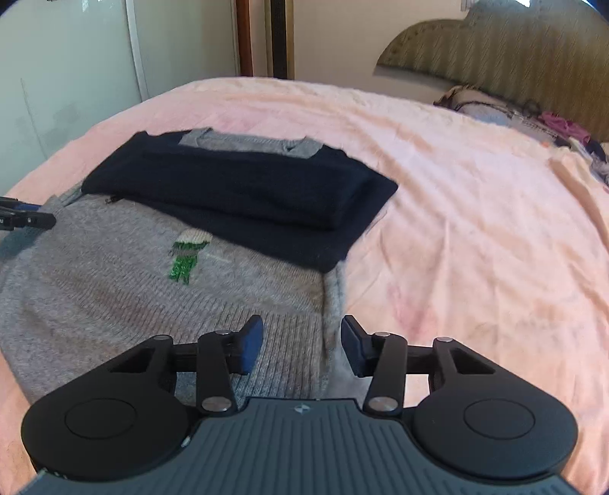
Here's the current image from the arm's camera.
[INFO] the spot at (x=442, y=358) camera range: 7.3 centimeters
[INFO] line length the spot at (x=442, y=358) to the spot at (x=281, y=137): 36.5 centimeters
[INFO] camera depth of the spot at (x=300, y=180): 25.8 centimeters
